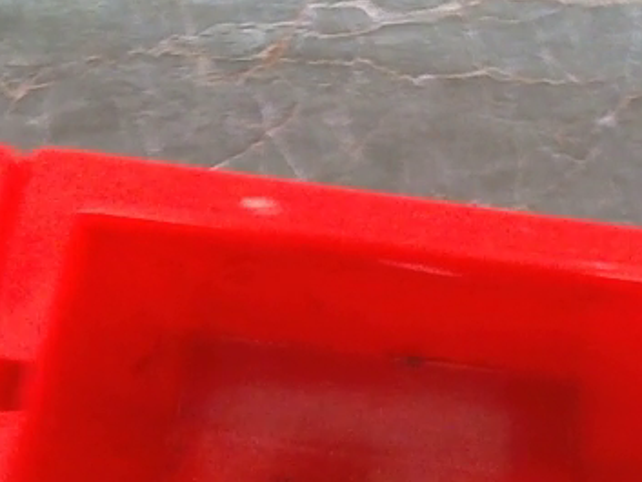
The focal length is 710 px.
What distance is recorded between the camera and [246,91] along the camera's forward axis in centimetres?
19.9

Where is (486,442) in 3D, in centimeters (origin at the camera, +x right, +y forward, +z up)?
(3.9, 16.4, -4.8)

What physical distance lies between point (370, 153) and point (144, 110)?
6.2cm

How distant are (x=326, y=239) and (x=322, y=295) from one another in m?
0.023

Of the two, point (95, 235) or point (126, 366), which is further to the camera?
point (126, 366)

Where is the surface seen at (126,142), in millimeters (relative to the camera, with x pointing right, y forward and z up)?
(-51, 194, 26)

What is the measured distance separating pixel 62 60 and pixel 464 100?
110mm

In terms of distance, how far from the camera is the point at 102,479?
0.434ft

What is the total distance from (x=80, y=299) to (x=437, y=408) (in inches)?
3.63

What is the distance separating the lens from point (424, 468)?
0.163 m

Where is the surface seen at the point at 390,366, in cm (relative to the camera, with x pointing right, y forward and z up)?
(1.7, 17.0, -3.0)

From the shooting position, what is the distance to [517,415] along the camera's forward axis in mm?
166

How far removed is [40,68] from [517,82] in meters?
0.131

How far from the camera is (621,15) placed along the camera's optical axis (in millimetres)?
207

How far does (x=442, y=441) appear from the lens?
165 millimetres

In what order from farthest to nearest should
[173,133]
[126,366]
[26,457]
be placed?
[173,133] > [126,366] > [26,457]

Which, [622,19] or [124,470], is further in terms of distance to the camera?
[622,19]

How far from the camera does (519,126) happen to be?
0.196 meters

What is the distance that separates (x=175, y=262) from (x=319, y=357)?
68 mm

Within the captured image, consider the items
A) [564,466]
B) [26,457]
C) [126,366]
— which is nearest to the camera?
[26,457]

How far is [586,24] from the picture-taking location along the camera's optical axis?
0.206 m

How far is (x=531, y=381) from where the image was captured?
0.548 ft
